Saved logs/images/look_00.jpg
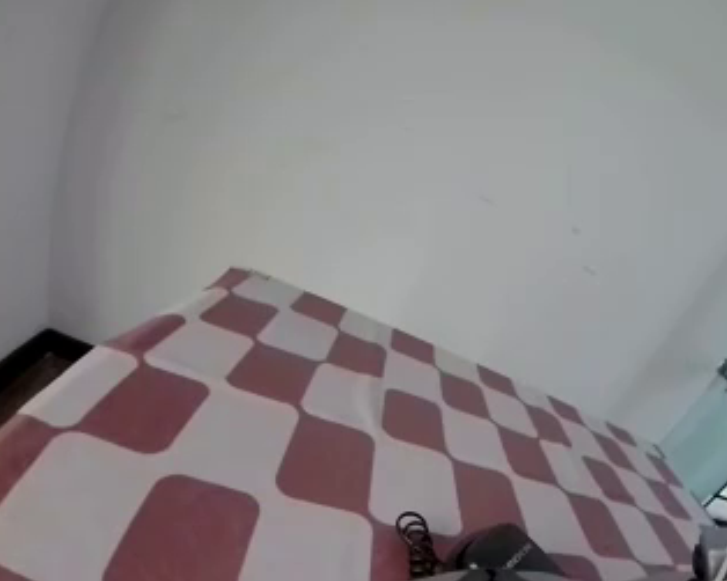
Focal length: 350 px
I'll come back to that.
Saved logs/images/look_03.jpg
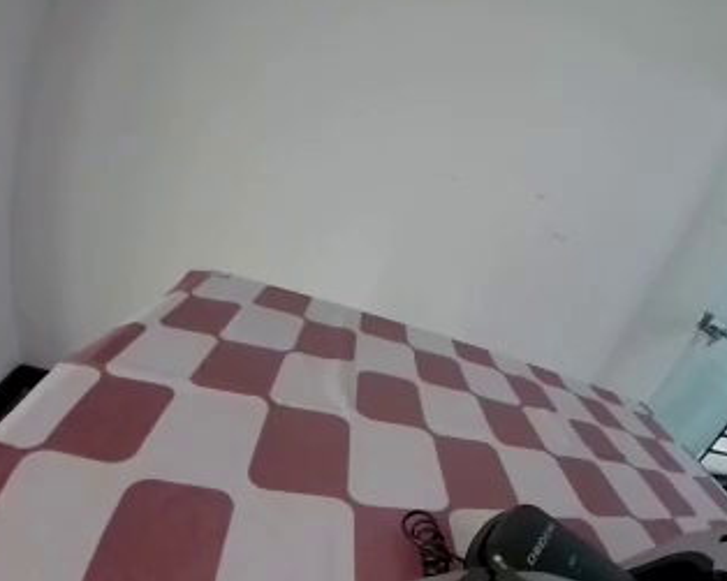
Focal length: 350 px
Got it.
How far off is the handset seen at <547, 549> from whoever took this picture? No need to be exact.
approximately 11 cm
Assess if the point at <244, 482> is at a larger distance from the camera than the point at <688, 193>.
no
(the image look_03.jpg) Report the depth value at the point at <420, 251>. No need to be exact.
approximately 103 cm
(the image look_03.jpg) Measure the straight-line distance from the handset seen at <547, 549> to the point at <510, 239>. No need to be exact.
approximately 101 cm
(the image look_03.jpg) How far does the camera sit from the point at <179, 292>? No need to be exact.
approximately 43 cm
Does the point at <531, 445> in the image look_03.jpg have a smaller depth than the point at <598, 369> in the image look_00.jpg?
yes
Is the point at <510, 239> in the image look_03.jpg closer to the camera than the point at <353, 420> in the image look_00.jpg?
no
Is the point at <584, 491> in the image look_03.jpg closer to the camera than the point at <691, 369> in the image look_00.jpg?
yes
